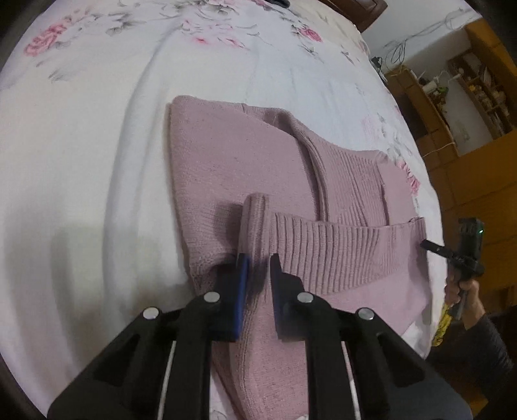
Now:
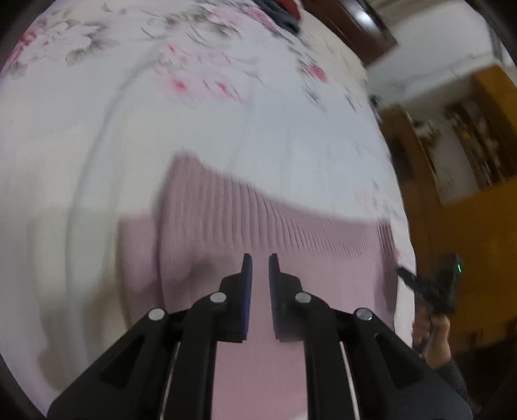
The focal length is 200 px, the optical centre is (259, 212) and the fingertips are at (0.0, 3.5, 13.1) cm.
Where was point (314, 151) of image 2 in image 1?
[315, 84]
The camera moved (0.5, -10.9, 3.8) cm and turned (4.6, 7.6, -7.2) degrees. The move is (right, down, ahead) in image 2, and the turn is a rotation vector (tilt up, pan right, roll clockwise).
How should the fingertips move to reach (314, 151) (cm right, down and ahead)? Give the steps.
In image 1: (315, 84)
Lens distortion: too large to triangulate
Estimated depth ≈ 32.7 cm
Right of the camera ≈ 9.7 cm
Down from the camera ≈ -10.8 cm
Offset = (right, down, depth) − fingertips = (9.7, -10.8, 32.7) − (0.0, 3.5, 13.1) = (9.7, -14.3, 19.6) cm
Between the fingers? no
